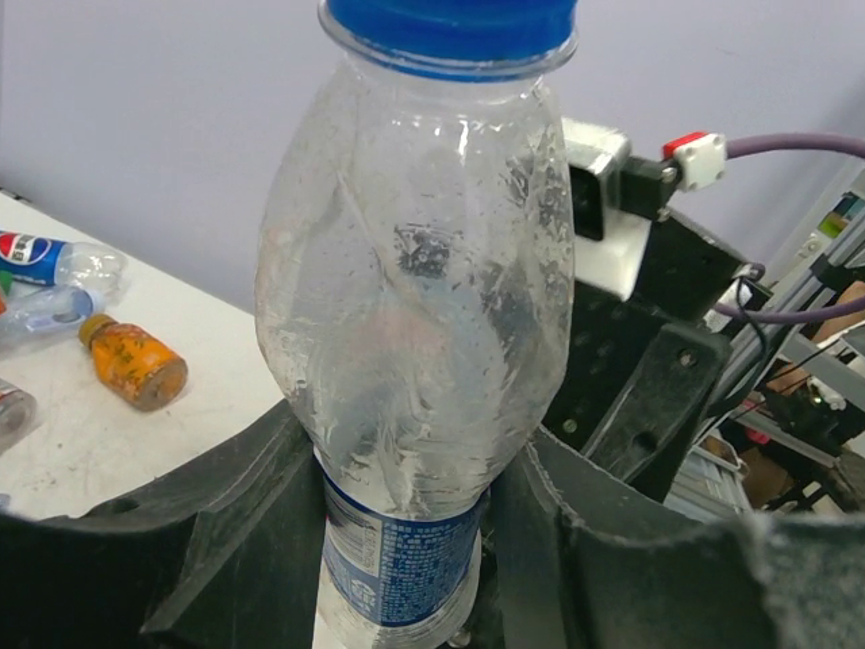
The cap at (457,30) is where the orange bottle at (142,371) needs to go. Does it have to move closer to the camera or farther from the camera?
Closer

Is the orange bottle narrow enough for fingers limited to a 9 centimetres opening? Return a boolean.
True

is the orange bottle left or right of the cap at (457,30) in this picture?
Left

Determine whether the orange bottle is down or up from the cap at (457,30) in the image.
Down

